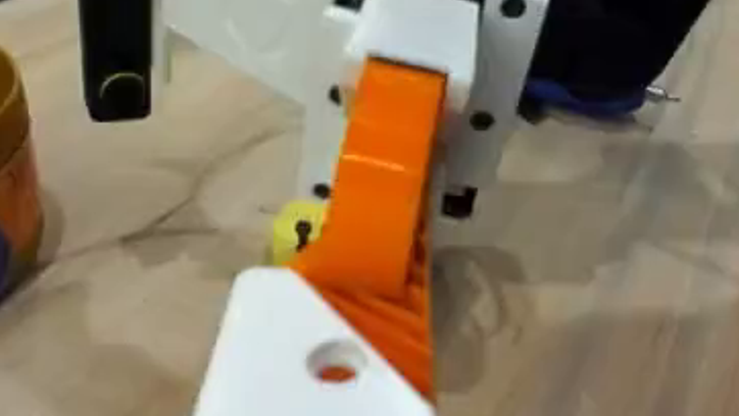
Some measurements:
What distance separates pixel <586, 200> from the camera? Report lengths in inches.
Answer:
about 18.3 in
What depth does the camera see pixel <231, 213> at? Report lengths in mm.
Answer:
about 449 mm
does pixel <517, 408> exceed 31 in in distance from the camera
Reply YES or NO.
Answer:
NO
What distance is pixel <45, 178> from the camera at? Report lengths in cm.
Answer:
about 47.2 cm
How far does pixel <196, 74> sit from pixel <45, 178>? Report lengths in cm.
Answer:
about 15.1 cm
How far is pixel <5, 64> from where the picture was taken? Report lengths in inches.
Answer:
about 15.2 in
